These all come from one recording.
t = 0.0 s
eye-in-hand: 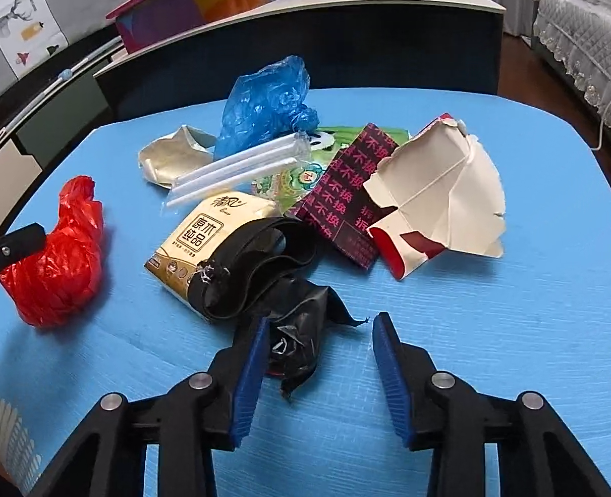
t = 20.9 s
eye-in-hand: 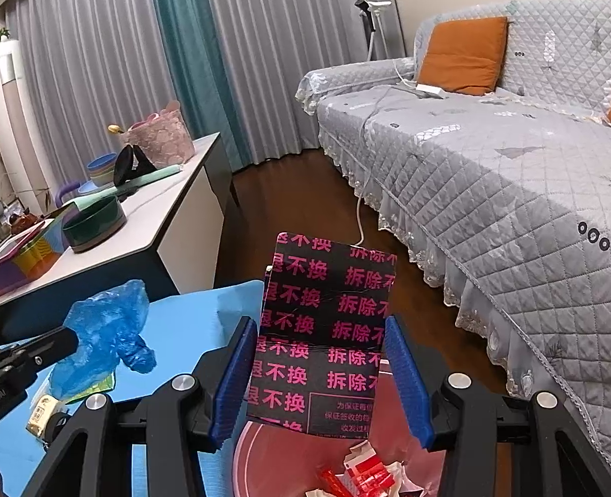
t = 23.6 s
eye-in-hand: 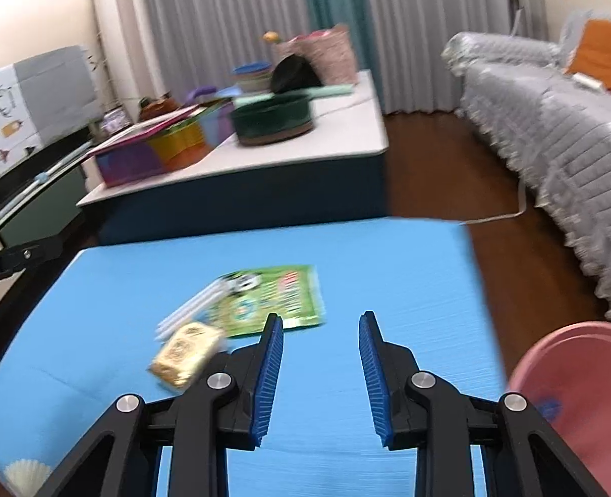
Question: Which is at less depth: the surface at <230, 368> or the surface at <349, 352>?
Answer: the surface at <230, 368>

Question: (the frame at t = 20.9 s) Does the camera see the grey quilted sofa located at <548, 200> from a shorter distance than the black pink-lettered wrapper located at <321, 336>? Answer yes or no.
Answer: no

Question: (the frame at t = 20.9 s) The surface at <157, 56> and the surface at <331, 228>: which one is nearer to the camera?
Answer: the surface at <331, 228>

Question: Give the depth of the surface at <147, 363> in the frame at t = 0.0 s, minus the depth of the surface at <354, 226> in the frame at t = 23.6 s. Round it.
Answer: -26cm

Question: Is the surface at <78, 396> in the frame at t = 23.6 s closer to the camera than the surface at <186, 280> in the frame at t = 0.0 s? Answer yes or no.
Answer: no

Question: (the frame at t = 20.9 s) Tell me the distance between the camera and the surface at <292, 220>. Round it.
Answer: 135cm

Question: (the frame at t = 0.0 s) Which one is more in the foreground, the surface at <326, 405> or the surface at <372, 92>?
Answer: the surface at <326, 405>

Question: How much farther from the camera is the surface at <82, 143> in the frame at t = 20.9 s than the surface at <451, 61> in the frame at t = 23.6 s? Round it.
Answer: 53cm

